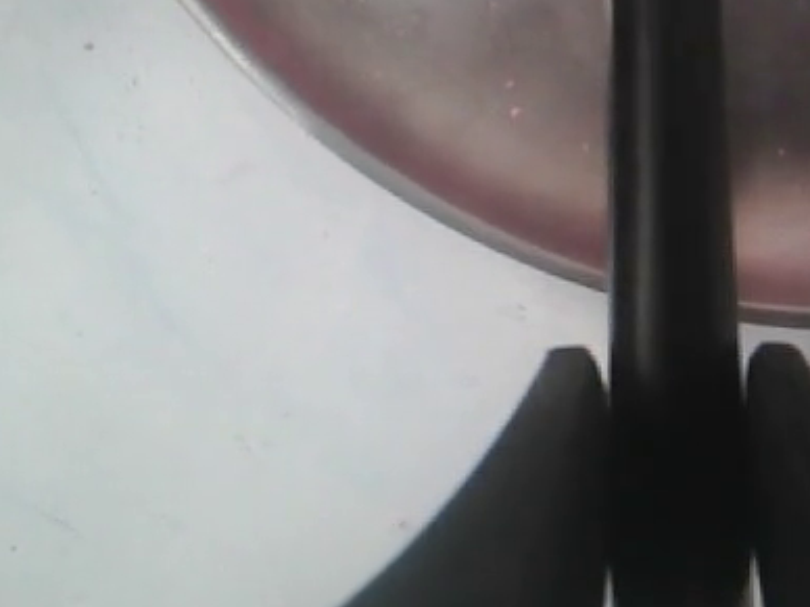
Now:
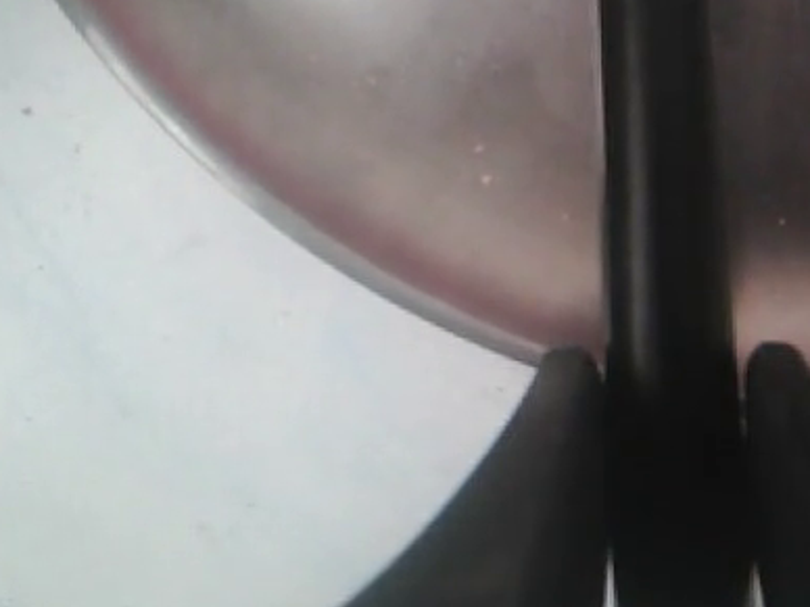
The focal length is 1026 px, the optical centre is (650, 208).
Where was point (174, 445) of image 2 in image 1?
[216, 359]
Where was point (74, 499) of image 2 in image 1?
[118, 411]
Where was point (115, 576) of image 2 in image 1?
[155, 485]
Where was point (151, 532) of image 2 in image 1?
[191, 442]
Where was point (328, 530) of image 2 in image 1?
[359, 439]
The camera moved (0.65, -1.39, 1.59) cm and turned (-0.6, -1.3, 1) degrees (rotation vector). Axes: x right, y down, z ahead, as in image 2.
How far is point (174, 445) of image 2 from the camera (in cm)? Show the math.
In image 1: (216, 359)
Lens distortion: small
With the camera's turn undone = (216, 359) rotated by (0.6, 1.3, -1) degrees = (246, 354)
Shift in y = 354 - 445 = -91 px
Pixels from centre = 354 - 208 = 146 px
Depth = (focal length · move down - pixels from centre · move ahead) / shift = (1026 · (-1.39) - 146 · 1.59) / (-91) = (-1426.14 - 232.14) / (-91) = -1658.28 / (-91) = 18.2 cm
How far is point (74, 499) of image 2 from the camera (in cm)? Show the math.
In image 1: (118, 411)
Lens distortion: small
With the camera's turn undone = (118, 411) rotated by (0.6, 1.3, -1) degrees = (152, 407)
Shift in y = 407 - 499 = -92 px
Pixels from centre = 407 - 208 = 199 px
Depth = (focal length · move down - pixels from centre · move ahead) / shift = (1026 · (-1.39) - 199 · 1.59) / (-92) = (-1426.14 - 316.41) / (-92) = -1742.55 / (-92) = 18.9 cm
